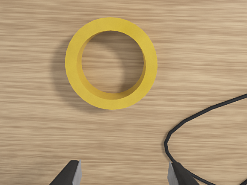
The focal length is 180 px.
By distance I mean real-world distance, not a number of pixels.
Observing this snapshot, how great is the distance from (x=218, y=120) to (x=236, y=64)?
7.5cm

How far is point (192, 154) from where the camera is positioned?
26.2 centimetres

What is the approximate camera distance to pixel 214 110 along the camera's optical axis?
0.241 metres

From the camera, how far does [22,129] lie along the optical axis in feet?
0.828

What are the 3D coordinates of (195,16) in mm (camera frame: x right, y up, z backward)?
(80, 84, -206)

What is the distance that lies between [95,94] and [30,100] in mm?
95

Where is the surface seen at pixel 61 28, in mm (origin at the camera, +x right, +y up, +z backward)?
(-72, 74, -211)

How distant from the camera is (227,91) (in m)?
0.232

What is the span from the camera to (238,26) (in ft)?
0.686

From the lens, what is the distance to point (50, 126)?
0.251 meters

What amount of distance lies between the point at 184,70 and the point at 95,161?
17.9cm

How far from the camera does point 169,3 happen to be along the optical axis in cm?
20.3

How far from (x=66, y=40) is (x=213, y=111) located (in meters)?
0.207

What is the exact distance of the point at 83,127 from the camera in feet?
0.822

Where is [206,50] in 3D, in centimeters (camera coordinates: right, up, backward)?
(9.8, 5.0, -21.7)

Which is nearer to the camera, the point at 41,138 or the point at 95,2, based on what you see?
the point at 95,2

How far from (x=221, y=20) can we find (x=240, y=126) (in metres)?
0.141

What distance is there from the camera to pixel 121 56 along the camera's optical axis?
0.723 ft

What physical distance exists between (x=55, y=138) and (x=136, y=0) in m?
0.207
